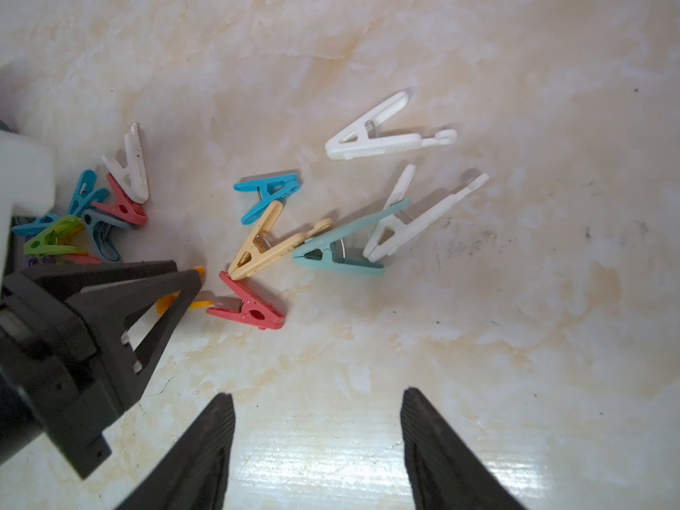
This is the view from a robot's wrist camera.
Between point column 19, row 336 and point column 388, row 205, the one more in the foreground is point column 19, row 336.
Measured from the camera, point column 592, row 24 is eighteen centimetres away.
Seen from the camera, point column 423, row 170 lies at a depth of nineteen centimetres.
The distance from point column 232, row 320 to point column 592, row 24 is twenty-eight centimetres.
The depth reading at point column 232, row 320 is nineteen centimetres.
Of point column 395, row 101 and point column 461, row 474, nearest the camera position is point column 461, row 474.
